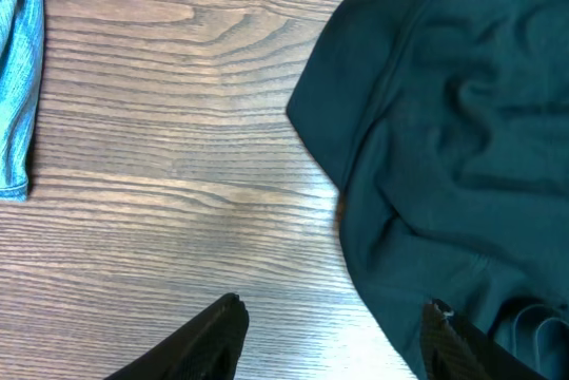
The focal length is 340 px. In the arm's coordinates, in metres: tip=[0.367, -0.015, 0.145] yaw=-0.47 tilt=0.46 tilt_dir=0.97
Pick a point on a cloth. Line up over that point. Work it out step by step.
Cloth: pixel (478, 110)
Going straight down, the gripper lands at: (318, 238)
Error right in the image ~ 0.117 m
Error up in the image ~ 0.094 m
Image right, in the arm's axes = (cos(yaw), sin(yaw)) = (cos(-0.47), sin(-0.47)) = (0.892, -0.453)
Image up, in the arm's axes = (-sin(yaw), cos(yaw)) = (0.453, 0.892)
Move = error right * image right + error up * image up = 0.117 * (0.892, -0.453) + 0.094 * (0.453, 0.892) = (0.147, 0.031) m
Goal = tip + move = (0.367, -0.015) + (0.147, 0.031) = (0.514, 0.016) m
Length of the move = sqrt(0.147**2 + 0.031**2) = 0.150 m
Lined up already (within 0.02 m)? 0.150 >= 0.02, so no
